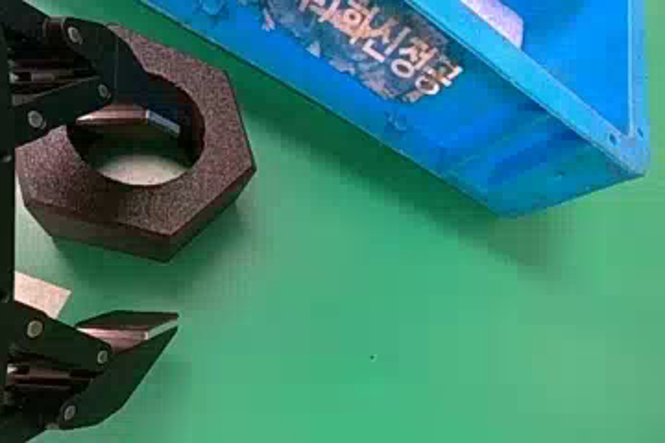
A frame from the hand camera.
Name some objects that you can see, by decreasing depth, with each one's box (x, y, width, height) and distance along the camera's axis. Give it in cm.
1. blue plastic bin: [140, 0, 510, 216], 21.8 cm
2. dark brown hexagonal nut: [17, 28, 238, 234], 14.2 cm

